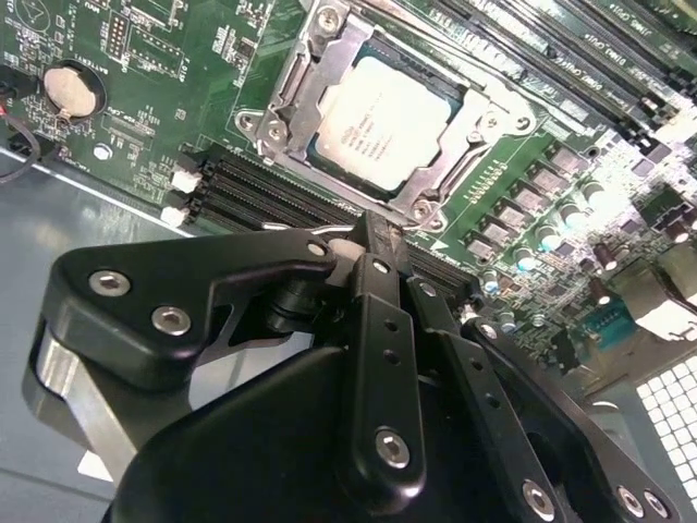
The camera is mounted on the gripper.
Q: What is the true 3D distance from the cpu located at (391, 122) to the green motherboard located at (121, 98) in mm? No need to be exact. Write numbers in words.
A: One hundred twelve millimetres.
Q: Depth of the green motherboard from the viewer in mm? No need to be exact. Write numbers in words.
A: One hundred seventy-seven millimetres.
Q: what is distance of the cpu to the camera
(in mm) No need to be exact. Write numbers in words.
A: One hundred sixty-five millimetres.
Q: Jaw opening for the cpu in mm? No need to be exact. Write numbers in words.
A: Forty-nine millimetres.
